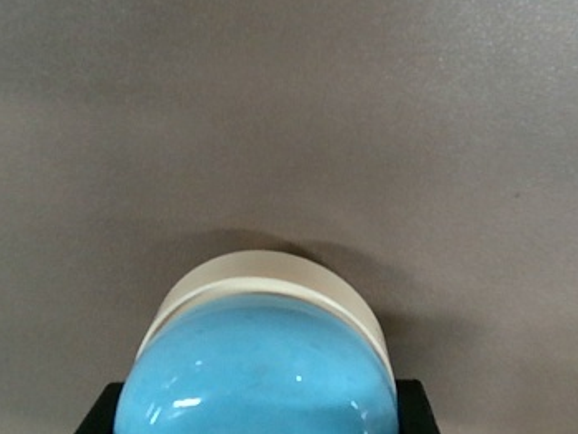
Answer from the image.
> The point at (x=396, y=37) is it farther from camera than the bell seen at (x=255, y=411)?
Yes
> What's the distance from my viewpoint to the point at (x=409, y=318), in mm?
The camera is 162 mm from the point at (x=409, y=318).
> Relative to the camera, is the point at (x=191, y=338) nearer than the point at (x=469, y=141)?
Yes
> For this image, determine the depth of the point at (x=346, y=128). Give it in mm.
Its depth is about 147 mm.
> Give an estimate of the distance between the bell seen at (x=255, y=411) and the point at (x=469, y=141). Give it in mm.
Best guess: 76 mm.
